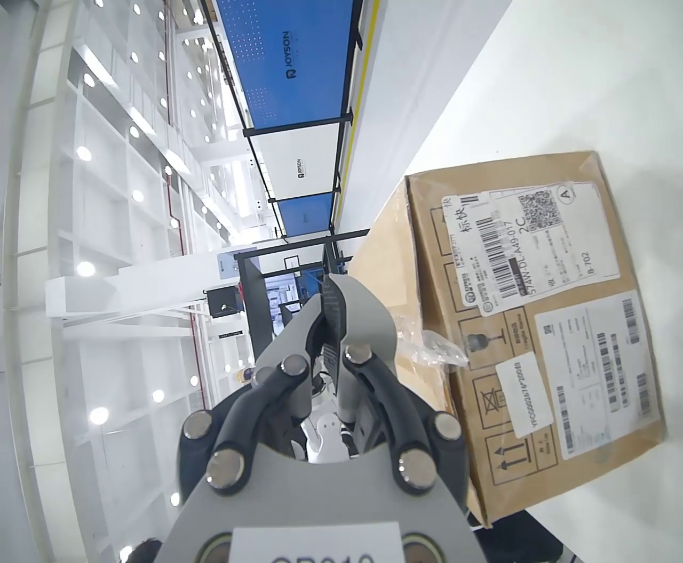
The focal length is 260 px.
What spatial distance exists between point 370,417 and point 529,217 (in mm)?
180

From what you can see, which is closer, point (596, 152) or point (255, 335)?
point (596, 152)

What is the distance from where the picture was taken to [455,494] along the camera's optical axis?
0.057m

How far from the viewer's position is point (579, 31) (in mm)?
162

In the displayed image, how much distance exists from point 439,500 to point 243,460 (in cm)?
4.3

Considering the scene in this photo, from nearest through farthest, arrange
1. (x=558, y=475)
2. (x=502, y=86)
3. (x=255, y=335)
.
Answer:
(x=558, y=475) < (x=502, y=86) < (x=255, y=335)

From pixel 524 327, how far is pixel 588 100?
0.188 metres

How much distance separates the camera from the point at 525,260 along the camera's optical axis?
169mm

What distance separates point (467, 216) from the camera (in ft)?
0.561

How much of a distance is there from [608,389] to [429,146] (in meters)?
0.405

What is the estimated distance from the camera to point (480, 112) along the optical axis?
0.292 metres

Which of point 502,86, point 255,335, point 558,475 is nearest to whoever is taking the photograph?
point 558,475

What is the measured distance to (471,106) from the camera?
30.5 centimetres

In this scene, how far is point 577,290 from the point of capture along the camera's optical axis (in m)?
0.168

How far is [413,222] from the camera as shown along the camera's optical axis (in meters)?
0.176

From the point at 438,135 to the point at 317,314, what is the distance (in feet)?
1.365

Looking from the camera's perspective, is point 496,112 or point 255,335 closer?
point 496,112

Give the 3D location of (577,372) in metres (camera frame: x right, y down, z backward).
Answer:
(0.165, 0.060, -0.163)

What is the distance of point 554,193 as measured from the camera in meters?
0.176

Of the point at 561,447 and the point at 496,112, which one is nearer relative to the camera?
the point at 561,447

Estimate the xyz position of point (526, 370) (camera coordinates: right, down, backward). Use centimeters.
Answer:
(12.6, 5.7, -16.2)

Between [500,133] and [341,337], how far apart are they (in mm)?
314

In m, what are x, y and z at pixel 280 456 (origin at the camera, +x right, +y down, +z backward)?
(-0.012, 0.041, -0.060)
